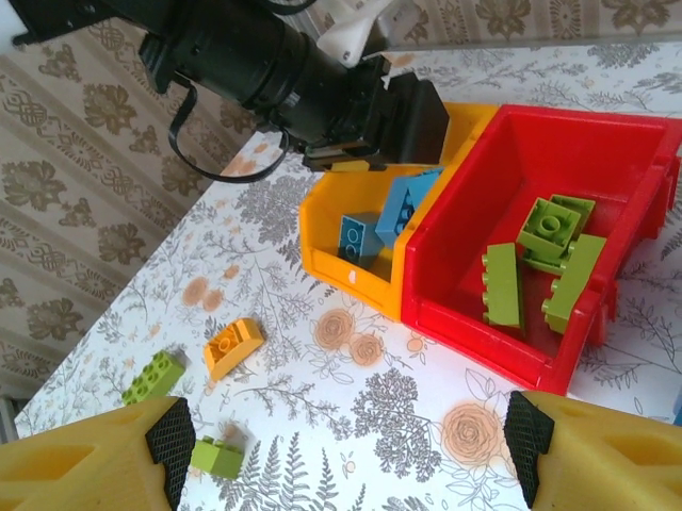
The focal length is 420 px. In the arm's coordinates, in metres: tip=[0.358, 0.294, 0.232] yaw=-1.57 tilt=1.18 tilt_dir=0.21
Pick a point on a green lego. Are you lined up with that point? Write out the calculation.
Green lego: at (583, 250)
Going straight down, the gripper lands: below the picture
Error right in the picture ≈ 0.088 m
Error up in the picture ≈ 0.143 m
Picture right, in the arm's axes = (cos(yaw), sin(yaw)) = (cos(-1.57), sin(-1.57)) = (0.001, -1.000)
Picture up, in the arm's axes = (-sin(yaw), cos(yaw)) = (1.000, 0.001)
Move = error right × picture right + error up × picture up = 0.088 × (0.001, -1.000) + 0.143 × (1.000, 0.001) = (0.143, -0.088) m
Goal = tip + move = (0.358, 0.294) + (0.143, -0.088) = (0.501, 0.206) m
Length of the move = √(0.143² + (-0.088)²) = 0.168 m
Lined up (within 0.02 m)? 0.168 ≥ 0.02, so no
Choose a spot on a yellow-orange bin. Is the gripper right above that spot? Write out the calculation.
Yellow-orange bin: at (342, 194)
Going straight down, the gripper lands: below the picture
Error right in the picture ≈ -0.075 m
Error up in the picture ≈ 0.258 m
Picture right, in the arm's axes = (cos(yaw), sin(yaw)) = (cos(-1.57), sin(-1.57)) = (0.001, -1.000)
Picture up, in the arm's axes = (-sin(yaw), cos(yaw)) = (1.000, 0.001)
Move = error right × picture right + error up × picture up = -0.075 × (0.001, -1.000) + 0.258 × (1.000, 0.001) = (0.258, 0.075) m
Goal = tip + move = (0.358, 0.294) + (0.258, 0.075) = (0.616, 0.369) m
Length of the move = √(0.258² + 0.075²) = 0.269 m
Lined up (within 0.02 m)? 0.269 ≥ 0.02, so no
